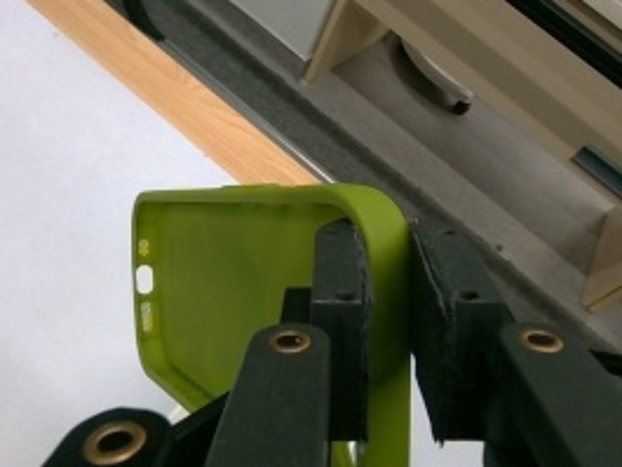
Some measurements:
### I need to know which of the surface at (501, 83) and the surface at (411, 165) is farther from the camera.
surface at (411, 165)

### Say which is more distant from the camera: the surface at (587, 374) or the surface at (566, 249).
surface at (566, 249)

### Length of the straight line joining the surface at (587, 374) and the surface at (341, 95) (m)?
1.73

